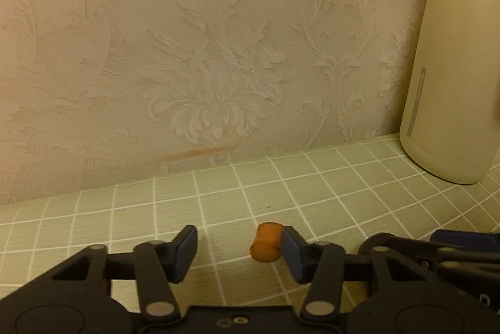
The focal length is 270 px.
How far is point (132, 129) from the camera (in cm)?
24.4
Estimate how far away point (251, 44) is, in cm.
23.2
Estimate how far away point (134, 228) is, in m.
0.20
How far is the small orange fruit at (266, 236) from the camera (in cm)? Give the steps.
Real span ≈ 2.7 cm
Edge pixels: (264, 262), (268, 222)
Apparent span = √((268 - 264)² + (262 - 222)²) = 40 px
Distance from the camera = focal length × real span / apparent span = 270 × 2.7 / 40 = 18.2 cm
